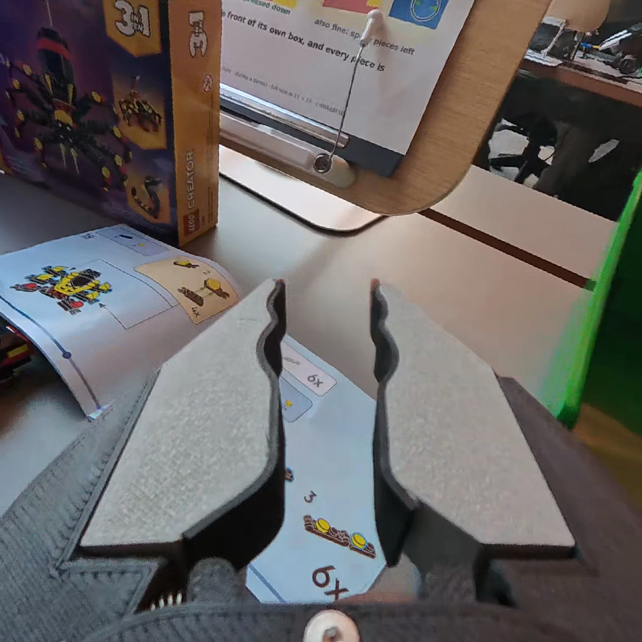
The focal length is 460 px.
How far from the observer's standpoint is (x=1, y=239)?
0.926ft

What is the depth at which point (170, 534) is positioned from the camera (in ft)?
0.211

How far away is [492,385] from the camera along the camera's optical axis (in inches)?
3.59

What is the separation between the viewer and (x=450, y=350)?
0.102 meters

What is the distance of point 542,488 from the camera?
7.1 cm

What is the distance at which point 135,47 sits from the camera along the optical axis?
9.35 inches

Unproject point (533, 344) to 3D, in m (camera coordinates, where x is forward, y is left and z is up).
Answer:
(0.296, -0.140, -0.016)

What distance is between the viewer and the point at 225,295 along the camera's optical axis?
0.260 metres

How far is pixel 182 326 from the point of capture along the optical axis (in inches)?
9.31

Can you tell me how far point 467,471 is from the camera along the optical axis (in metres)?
0.073

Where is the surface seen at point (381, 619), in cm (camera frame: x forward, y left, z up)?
(5.1, -0.7, -3.4)

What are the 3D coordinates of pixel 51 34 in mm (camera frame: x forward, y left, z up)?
(255, 147, 156)
